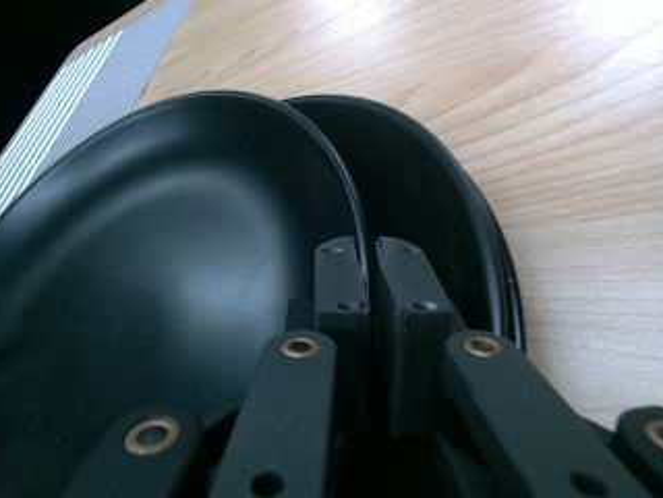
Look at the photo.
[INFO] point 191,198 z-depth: 8 in
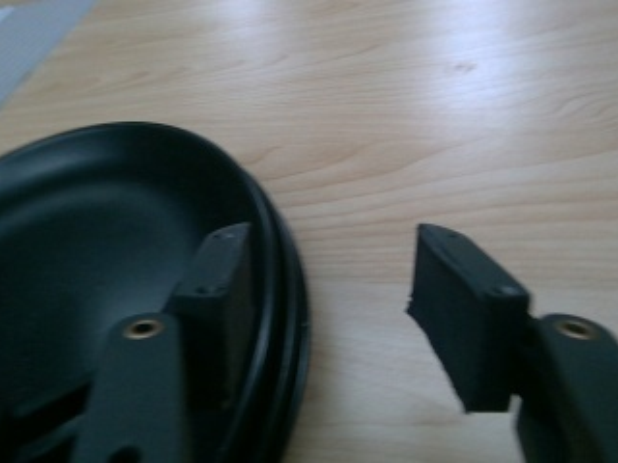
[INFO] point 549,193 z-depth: 7 in
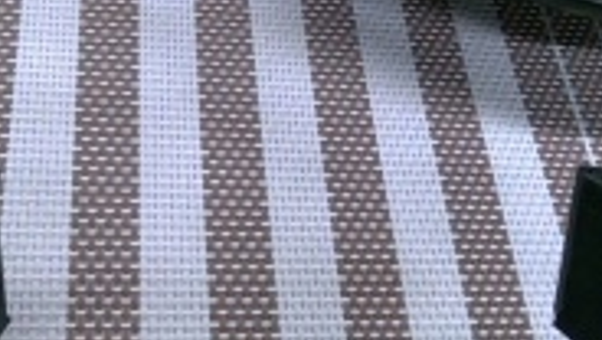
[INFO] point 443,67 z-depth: 6 in
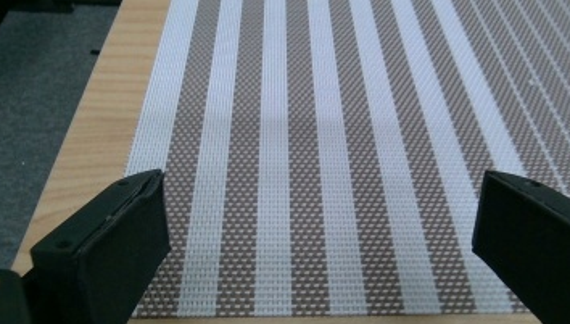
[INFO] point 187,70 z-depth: 6 in
